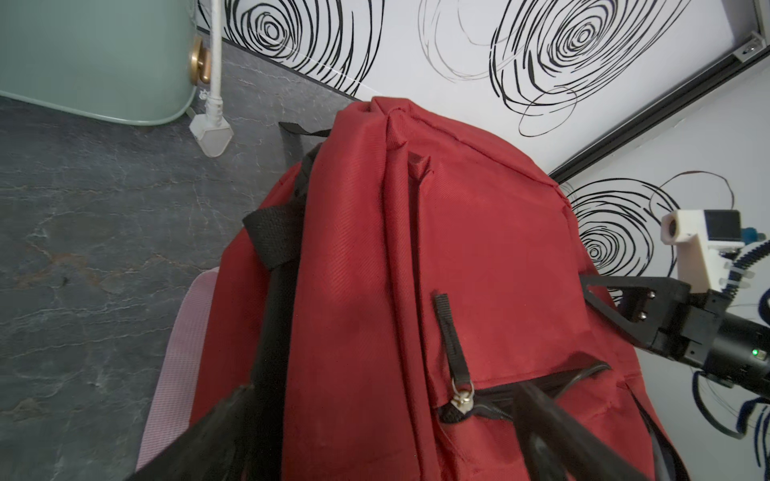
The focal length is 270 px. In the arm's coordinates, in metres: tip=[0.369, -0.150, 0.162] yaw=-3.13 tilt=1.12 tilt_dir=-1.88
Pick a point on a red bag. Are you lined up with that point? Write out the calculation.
Red bag: at (434, 211)
Spot straight below the gripper: (273, 408)
Gap right in the picture ≈ 0.046 m
Gap up in the picture ≈ 0.101 m
Picture right, in the arm's axes = (cos(yaw), sin(yaw)) = (cos(-3.13), sin(-3.13)) = (-1.000, -0.012)
Picture up, in the arm's axes = (-sin(yaw), cos(yaw)) = (0.012, -1.000)
Move = gap right * picture right + gap up * picture up = 0.046 * (-1.000, -0.012) + 0.101 * (0.012, -1.000) = (-0.045, -0.102) m
Goal = tip + move = (0.369, -0.150) + (-0.045, -0.102) = (0.324, -0.252) m
Distance to move = sqrt((-0.045)^2 + (-0.102)^2) = 0.111 m
Lined up (within 0.02 m)? 0.111 >= 0.02, so no
